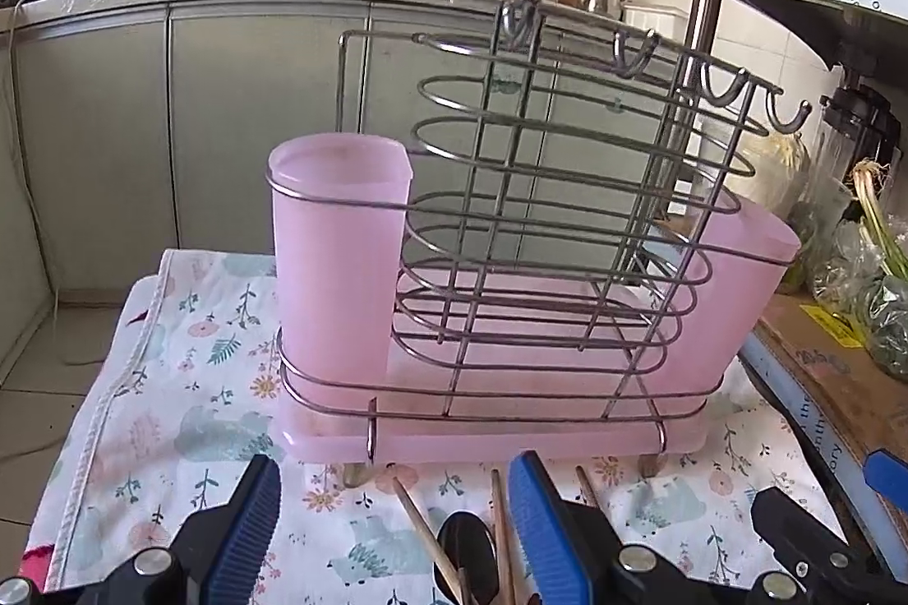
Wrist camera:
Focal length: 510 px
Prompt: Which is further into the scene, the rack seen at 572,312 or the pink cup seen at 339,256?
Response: rack

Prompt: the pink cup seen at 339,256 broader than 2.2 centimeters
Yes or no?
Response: Yes.

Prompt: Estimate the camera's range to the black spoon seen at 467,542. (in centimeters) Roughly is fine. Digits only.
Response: 23

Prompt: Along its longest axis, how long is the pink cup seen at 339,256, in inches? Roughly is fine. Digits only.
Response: 5

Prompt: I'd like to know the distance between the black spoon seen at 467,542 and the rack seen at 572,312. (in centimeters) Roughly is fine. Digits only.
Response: 19

